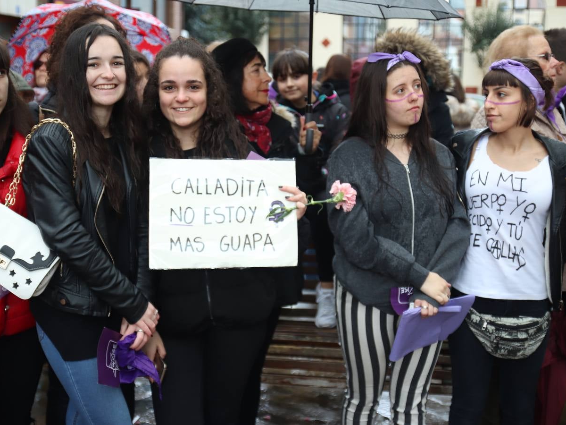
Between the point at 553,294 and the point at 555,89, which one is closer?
the point at 553,294

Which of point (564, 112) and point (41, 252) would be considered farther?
point (564, 112)

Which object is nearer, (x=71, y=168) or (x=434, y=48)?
(x=71, y=168)

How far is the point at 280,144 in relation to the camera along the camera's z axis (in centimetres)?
402

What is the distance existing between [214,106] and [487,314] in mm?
1518

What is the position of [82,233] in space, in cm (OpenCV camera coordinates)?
(-73, 8, 228)

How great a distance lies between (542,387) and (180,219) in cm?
222

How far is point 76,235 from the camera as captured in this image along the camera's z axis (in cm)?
227

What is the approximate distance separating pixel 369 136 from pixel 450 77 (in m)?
1.71

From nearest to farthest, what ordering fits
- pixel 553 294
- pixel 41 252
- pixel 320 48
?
pixel 41 252, pixel 553 294, pixel 320 48

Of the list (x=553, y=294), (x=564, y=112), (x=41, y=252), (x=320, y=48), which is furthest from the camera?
(x=320, y=48)

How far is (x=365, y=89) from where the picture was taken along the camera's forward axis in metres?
2.92

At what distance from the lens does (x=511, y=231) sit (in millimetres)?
2837

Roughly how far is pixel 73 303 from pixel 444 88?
9.76 feet

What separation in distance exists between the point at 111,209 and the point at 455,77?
5198 millimetres

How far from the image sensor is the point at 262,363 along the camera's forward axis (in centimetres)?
319

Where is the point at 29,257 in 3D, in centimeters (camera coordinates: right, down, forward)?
(-92, 16, 229)

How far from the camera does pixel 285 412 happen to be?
13.3ft

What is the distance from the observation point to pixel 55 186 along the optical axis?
226 centimetres

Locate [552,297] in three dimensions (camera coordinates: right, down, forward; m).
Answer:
(1.22, 0.38, 2.89)

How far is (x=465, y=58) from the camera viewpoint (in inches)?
1445

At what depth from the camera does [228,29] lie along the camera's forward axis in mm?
29834

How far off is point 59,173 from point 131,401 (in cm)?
130
